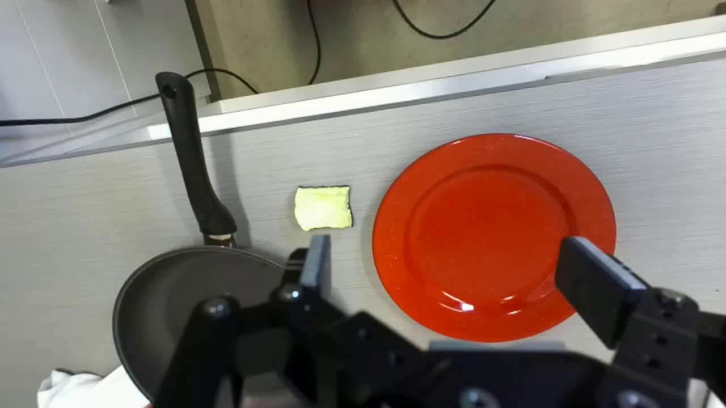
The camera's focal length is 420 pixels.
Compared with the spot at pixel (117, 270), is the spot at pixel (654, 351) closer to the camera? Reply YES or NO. YES
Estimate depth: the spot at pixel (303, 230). about 51.2 cm
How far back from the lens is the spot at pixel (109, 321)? about 61.9 cm
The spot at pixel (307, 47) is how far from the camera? about 137.5 cm
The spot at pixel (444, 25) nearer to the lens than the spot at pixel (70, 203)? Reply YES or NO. NO
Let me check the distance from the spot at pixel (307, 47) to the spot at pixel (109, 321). about 104.5 cm
